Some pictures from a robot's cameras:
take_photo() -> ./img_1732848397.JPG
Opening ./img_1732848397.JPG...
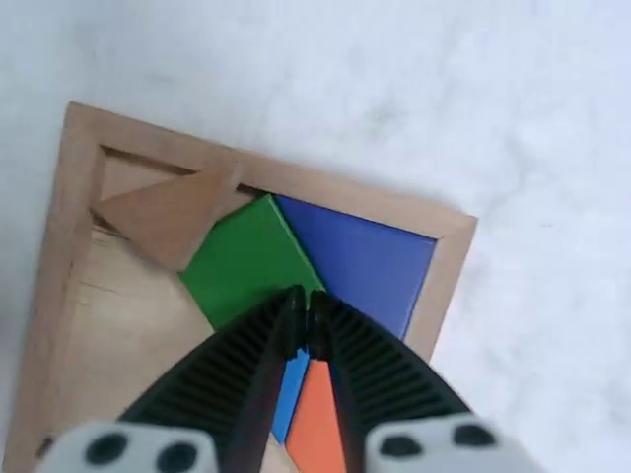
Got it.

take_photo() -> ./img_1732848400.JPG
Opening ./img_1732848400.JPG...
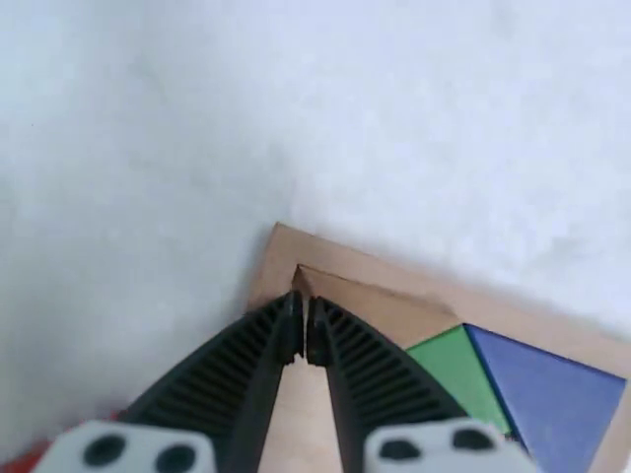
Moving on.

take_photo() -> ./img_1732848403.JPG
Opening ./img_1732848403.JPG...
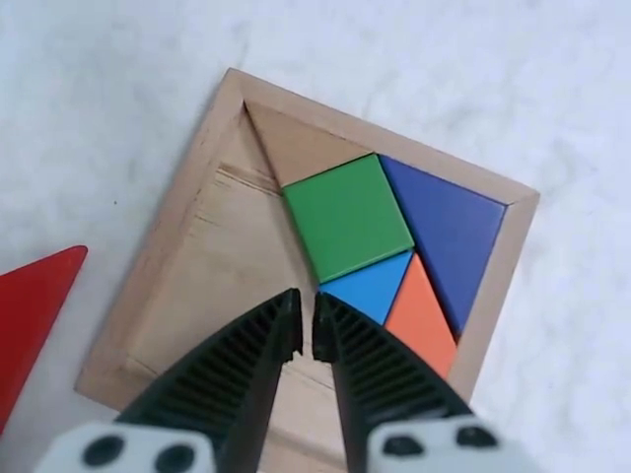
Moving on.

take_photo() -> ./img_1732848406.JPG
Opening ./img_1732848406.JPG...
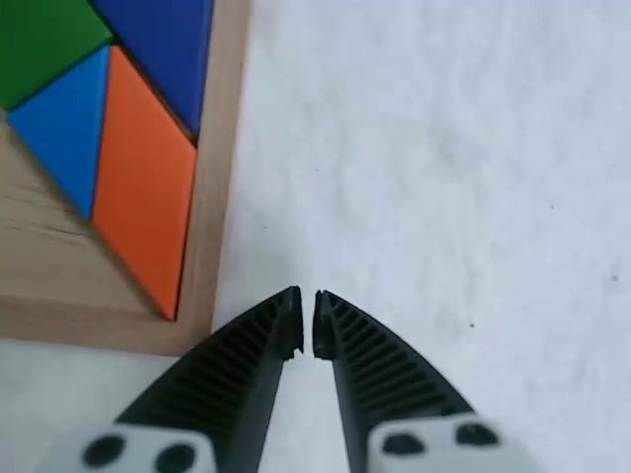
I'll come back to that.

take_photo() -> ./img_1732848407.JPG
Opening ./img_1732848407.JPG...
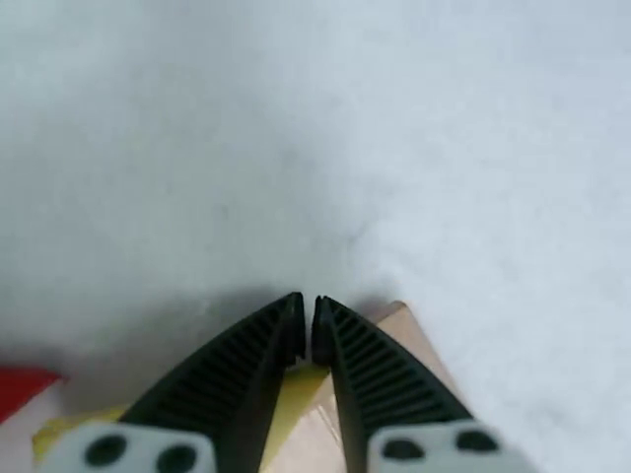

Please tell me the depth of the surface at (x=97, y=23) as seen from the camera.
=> Approx. 4.4 in
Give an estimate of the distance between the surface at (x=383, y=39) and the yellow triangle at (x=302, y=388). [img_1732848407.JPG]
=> Approx. 3.9 in
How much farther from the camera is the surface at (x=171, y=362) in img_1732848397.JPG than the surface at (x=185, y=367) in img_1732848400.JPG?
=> 1.9 in
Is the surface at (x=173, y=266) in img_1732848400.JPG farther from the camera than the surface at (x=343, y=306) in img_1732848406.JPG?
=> Yes
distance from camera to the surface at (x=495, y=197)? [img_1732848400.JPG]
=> Approx. 5.2 in
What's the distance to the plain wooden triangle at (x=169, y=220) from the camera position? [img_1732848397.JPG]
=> Approx. 5.0 in
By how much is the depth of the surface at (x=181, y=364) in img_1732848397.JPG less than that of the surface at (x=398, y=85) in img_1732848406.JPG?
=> 1.5 in
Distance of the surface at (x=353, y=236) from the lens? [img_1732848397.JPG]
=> Approx. 5.0 in
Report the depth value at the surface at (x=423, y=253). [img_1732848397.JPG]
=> Approx. 5.0 in
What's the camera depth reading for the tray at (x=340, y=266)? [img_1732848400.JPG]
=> Approx. 5.1 in
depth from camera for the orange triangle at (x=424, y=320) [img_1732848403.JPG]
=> Approx. 5.6 in
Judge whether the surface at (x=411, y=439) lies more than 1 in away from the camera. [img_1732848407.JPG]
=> Yes
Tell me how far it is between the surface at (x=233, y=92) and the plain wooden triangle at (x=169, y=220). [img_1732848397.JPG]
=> Approx. 1.6 in
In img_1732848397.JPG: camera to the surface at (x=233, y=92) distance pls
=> Approx. 5.1 in
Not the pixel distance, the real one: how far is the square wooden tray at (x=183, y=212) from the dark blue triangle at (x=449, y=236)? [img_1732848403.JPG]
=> Approx. 3.5 in
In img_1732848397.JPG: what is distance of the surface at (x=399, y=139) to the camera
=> Approx. 5.1 in
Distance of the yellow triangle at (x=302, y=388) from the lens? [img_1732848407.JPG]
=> Approx. 4.7 in
